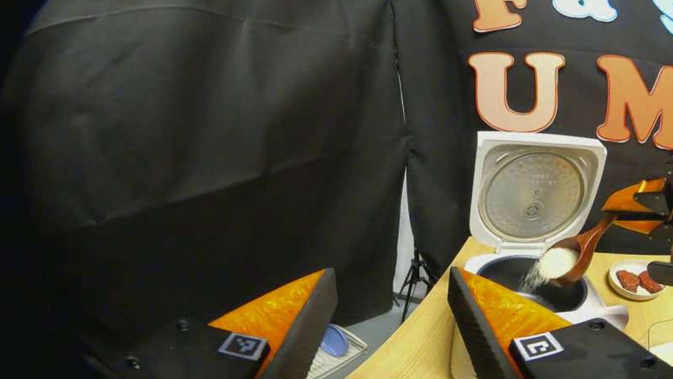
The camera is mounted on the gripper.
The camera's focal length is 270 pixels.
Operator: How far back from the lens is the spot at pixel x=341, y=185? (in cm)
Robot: Estimated at 82.9 cm.
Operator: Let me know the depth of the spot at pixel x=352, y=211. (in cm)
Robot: About 88.6 cm.
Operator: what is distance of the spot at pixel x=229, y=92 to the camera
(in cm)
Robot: 50.8 cm from the camera.
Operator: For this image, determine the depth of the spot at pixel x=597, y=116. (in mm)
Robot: Depth: 492 mm.
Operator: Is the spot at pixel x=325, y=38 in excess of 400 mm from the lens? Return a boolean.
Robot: true
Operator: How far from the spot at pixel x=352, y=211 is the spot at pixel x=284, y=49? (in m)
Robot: My estimate is 0.598 m.
